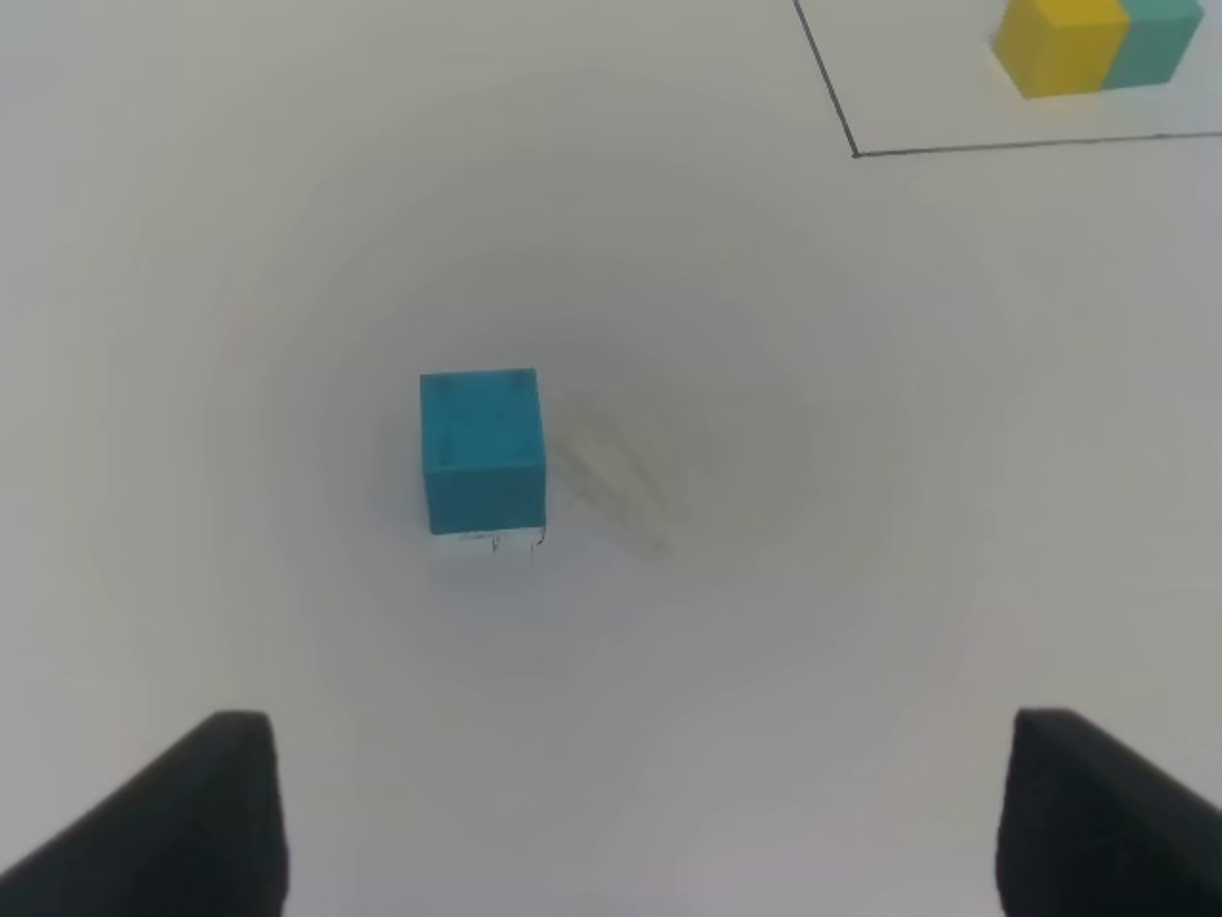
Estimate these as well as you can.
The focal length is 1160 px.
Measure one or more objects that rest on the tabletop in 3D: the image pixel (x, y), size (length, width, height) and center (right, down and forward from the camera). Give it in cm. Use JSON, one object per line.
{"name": "blue cube", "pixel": [484, 455], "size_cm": [3.9, 3.8, 4.1], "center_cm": [-4.2, 0.0, 38.4]}

